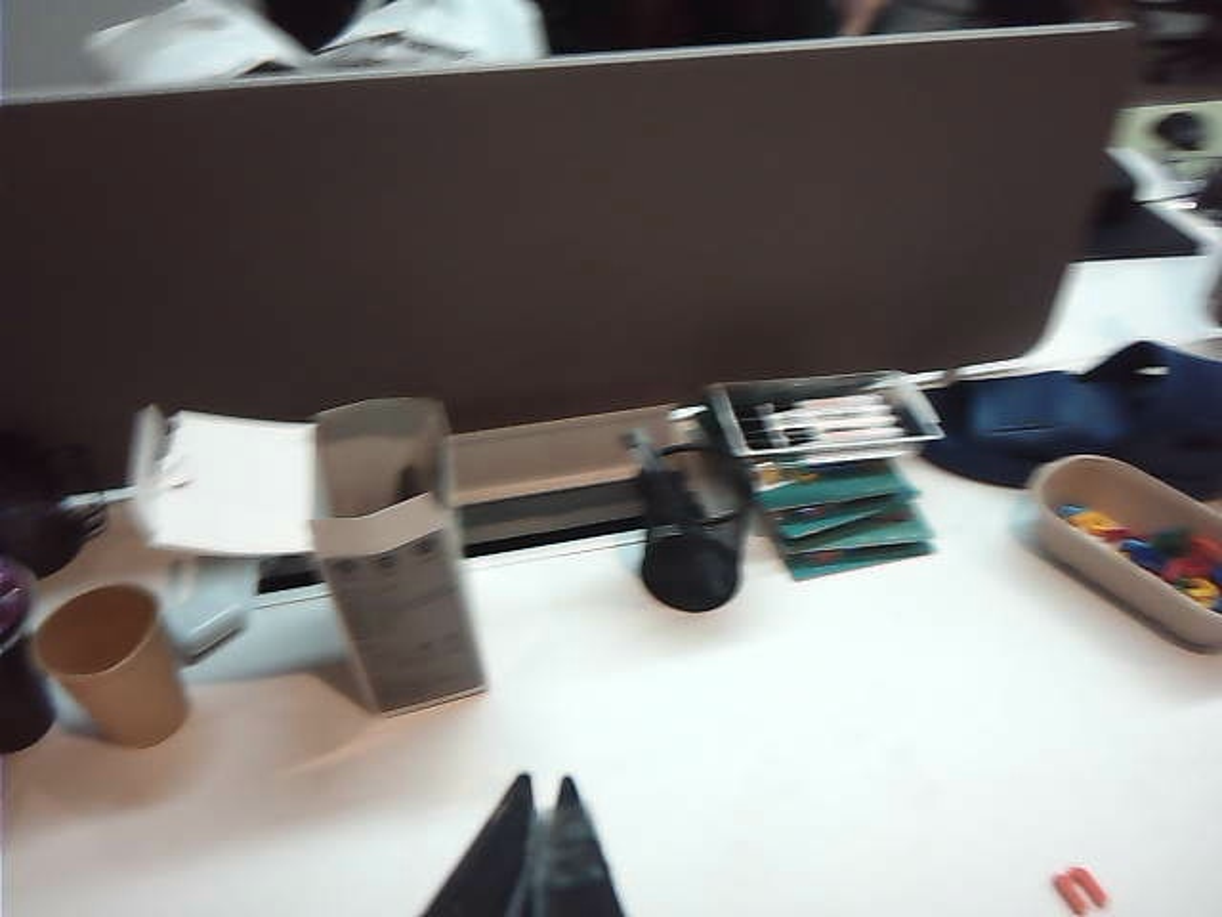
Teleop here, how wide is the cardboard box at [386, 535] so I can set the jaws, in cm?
About 7.9 cm.
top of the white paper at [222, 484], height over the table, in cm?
Its top is 19.5 cm up.
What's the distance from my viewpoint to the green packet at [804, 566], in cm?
Looks like 72.2 cm.
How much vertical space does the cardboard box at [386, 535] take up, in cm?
It stands 19.1 cm high.
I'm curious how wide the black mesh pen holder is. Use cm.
My estimate is 7.9 cm.
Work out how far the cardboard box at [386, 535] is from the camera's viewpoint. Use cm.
Approximately 50.3 cm.
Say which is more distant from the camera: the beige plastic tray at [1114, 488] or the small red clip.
The beige plastic tray is farther.
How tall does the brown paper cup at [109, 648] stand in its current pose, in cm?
Its top is 9.3 cm up.
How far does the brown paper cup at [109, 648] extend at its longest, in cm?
It's about 10.8 cm long.
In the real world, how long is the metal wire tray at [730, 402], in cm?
Best guess, 18.3 cm.
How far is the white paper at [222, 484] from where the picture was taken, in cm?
Close to 52.2 cm.
